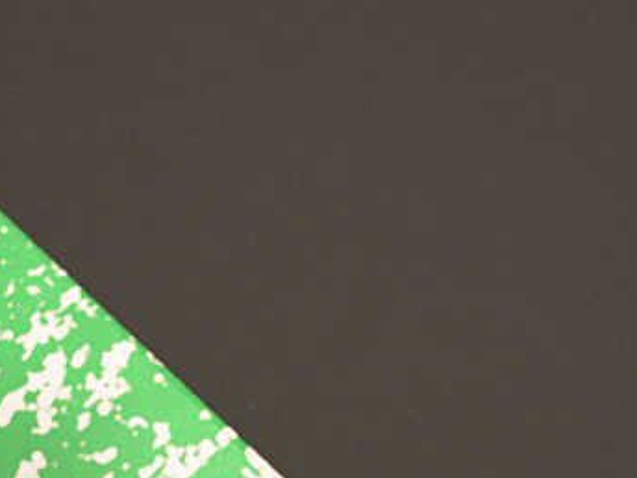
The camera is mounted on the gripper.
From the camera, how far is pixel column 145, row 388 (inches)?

8.4 in

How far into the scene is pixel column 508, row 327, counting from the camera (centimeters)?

115.9 cm

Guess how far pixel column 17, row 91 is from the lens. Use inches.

60.6 in

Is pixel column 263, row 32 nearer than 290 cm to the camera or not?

yes

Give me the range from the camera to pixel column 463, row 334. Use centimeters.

116.0 cm

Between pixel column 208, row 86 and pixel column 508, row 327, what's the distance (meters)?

0.747 m

